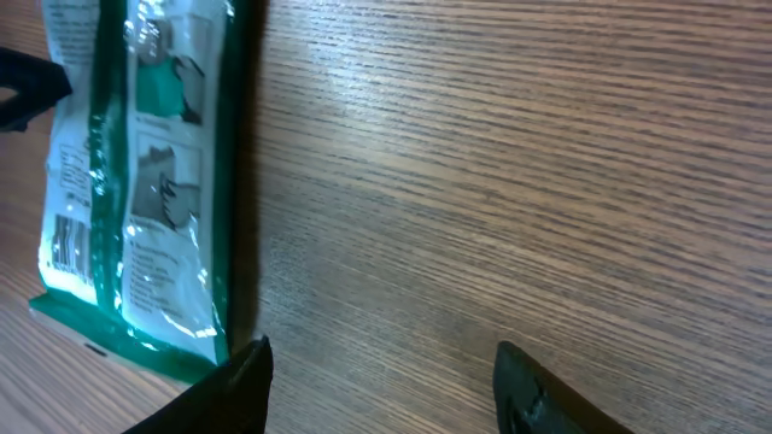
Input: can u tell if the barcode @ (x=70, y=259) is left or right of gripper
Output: Left!
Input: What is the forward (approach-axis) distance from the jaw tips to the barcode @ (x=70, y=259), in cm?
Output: Something like 9.9 centimeters.
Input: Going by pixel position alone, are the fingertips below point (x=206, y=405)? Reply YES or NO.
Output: NO.
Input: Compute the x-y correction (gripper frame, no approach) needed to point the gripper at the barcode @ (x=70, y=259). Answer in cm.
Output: Move 16.1 centimeters left and 3.2 centimeters down.
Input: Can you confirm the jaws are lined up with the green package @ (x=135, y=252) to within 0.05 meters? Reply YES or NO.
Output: NO.
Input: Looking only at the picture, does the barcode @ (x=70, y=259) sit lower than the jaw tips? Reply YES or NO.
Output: NO.
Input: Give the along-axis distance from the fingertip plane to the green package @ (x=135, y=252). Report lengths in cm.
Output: 8.2 centimeters more.
